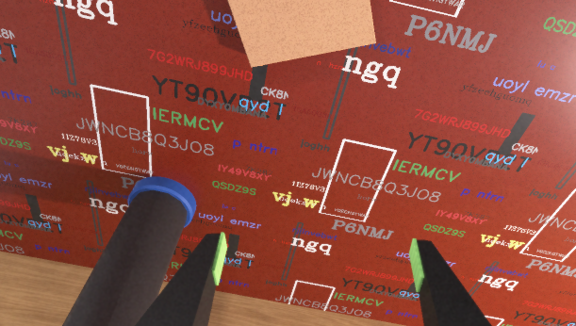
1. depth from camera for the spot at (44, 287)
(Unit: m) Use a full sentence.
Seen from the camera, the spot at (44, 287) lies at a depth of 0.679m.
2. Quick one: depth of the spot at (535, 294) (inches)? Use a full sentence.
Seen from the camera, the spot at (535, 294) lies at a depth of 25.1in.
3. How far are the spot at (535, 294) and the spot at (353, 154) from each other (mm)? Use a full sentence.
Measured in 3D, the distance from the spot at (535, 294) to the spot at (353, 154) is 409mm.
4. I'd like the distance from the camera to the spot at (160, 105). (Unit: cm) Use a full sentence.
In this image, the depth of the spot at (160, 105) is roughly 48.6cm.
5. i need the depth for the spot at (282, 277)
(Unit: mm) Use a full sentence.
The spot at (282, 277) is at a depth of 679mm.
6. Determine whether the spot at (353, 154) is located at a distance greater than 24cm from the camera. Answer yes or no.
Yes.
